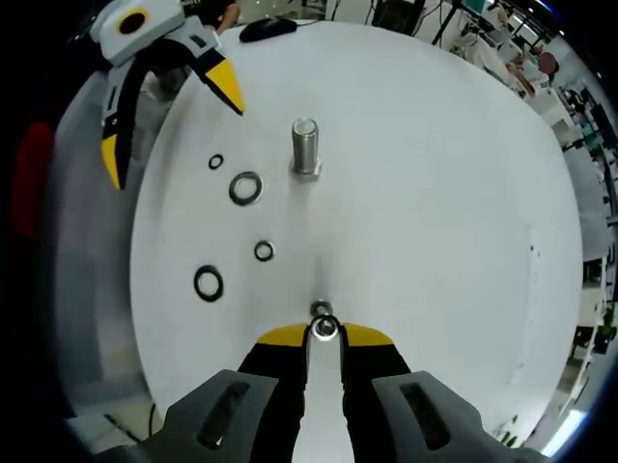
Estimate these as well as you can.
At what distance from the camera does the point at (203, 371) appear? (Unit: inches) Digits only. 6.3
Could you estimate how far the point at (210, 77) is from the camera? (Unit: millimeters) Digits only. 98
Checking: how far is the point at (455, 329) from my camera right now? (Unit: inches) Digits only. 6.9
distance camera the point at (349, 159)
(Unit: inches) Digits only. 7.7
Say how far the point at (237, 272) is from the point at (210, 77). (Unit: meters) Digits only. 0.165
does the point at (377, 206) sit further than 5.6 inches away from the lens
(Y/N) Y
